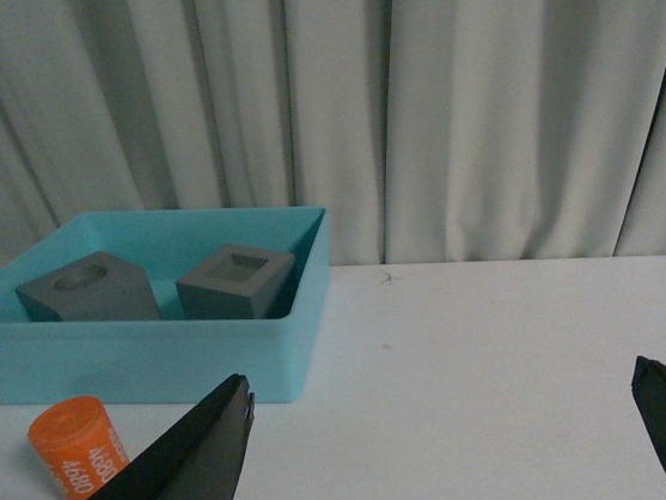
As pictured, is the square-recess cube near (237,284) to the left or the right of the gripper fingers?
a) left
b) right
a
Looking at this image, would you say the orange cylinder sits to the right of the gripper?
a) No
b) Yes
a
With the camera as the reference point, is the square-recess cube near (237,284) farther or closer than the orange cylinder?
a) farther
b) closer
a
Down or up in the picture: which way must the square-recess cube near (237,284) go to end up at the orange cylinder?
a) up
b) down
b
